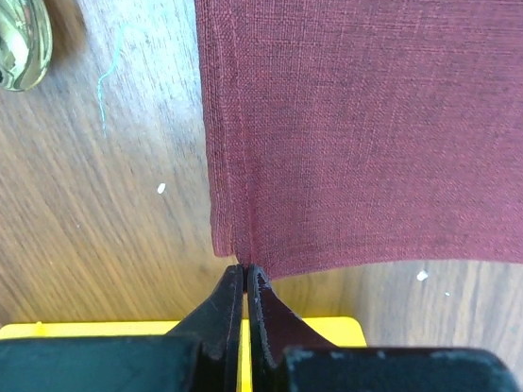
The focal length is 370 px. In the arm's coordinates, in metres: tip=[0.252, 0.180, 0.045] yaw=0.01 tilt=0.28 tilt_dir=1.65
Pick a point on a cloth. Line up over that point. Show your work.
Cloth: at (375, 122)
Spot straight below the gripper: (247, 231)
Offset right in the picture ~ 0.052 m
Offset up in the picture ~ 0.050 m
Picture right, in the arm's axes = (cos(yaw), sin(yaw)) = (cos(0.01), sin(0.01)) = (1.000, 0.010)
Picture up, in the arm's axes = (-sin(yaw), cos(yaw)) = (-0.010, 1.000)
Move = offset right * picture right + offset up * picture up = 0.052 * (1.000, 0.010) + 0.050 * (-0.010, 1.000) = (0.051, 0.051) m
Target = tip + move = (0.252, 0.180) + (0.051, 0.051) = (0.303, 0.231) m
Length of the move = sqrt(0.051**2 + 0.051**2) = 0.072 m
Lined up before moving (within 0.02 m)? 0.072 >= 0.02, so no
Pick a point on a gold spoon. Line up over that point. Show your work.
Gold spoon: at (3, 30)
Spot straight below the gripper: (247, 231)
Offset right in the picture ~ -0.080 m
Offset up in the picture ~ 0.085 m
Picture right, in the arm's axes = (cos(yaw), sin(yaw)) = (cos(0.01), sin(0.01)) = (1.000, 0.010)
Picture up, in the arm's axes = (-sin(yaw), cos(yaw)) = (-0.010, 1.000)
Move = offset right * picture right + offset up * picture up = -0.080 * (1.000, 0.010) + 0.085 * (-0.010, 1.000) = (-0.081, 0.084) m
Target = tip + move = (0.252, 0.180) + (-0.081, 0.084) = (0.171, 0.264) m
Length of the move = sqrt((-0.081)**2 + 0.084**2) = 0.117 m
Lined up before moving (within 0.02 m)? 0.117 >= 0.02, so no
